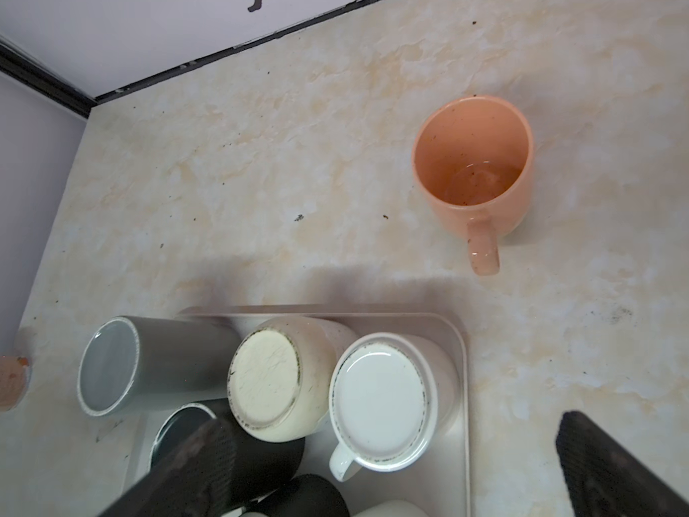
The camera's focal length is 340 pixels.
Were the orange mug at (473, 143) moved across to the gripper's other side, would it appear left of the gripper in the image? Answer: yes
If someone at the camera is told to take the leftmost of the two, which do they pick, the black mug at (265, 461) or the white mug at (393, 395)? Answer: the black mug
If someone who confuses left with right were asked to point at the object on the right here, which would they point at, the black mug at (265, 461) or the white mug at (393, 395)? Answer: the black mug
